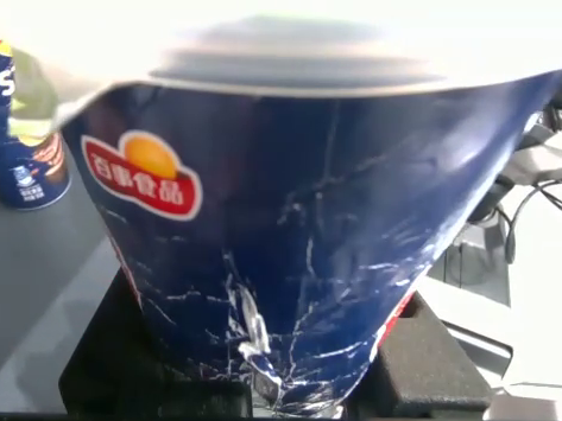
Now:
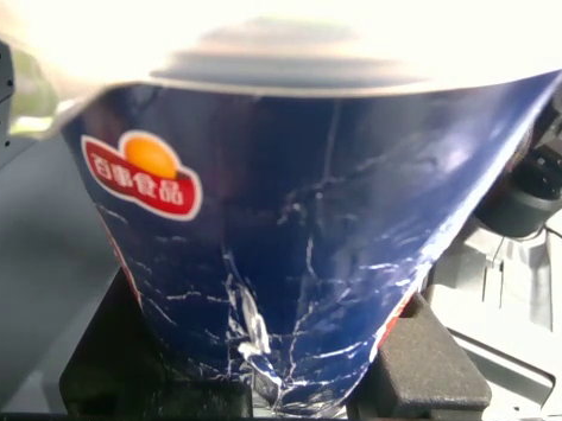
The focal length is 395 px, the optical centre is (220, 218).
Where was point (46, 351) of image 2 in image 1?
[12, 351]
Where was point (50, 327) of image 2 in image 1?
[15, 328]
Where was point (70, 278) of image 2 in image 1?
[35, 279]
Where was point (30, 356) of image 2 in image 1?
out of view
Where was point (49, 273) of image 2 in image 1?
[13, 276]
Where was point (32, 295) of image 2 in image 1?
out of view
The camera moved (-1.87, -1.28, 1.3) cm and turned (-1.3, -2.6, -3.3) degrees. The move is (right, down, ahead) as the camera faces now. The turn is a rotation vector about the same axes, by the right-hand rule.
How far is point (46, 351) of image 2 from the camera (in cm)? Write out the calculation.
Match in image 1: (12, 351)
Lens distortion: small
Corrected for the turn = (12, 351) rotated by (1.3, 2.6, 3.3) degrees = (29, 327)
Disparity in y = 327 - 351 = -24 px
Pixels from centre = 327 - 218 = 109 px
Depth = (focal length * move down - pixels from centre * move ahead) / disparity = (395 * (-1.28) - 109 * 1.3) / (-24) = (-505.6 - 141.7) / (-24) = -647.3 / (-24) = 27.0 cm
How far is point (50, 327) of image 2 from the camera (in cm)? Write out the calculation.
Match in image 1: (15, 328)
Lens distortion: small
Corrected for the turn = (15, 328) rotated by (1.3, 2.6, 3.3) degrees = (33, 305)
Disparity in y = 305 - 327 = -22 px
Pixels from centre = 305 - 218 = 87 px
Depth = (focal length * move down - pixels from centre * move ahead) / disparity = (395 * (-1.28) - 87 * 1.3) / (-22) = (-505.6 - 113.1) / (-22) = -618.7 / (-22) = 28.1 cm
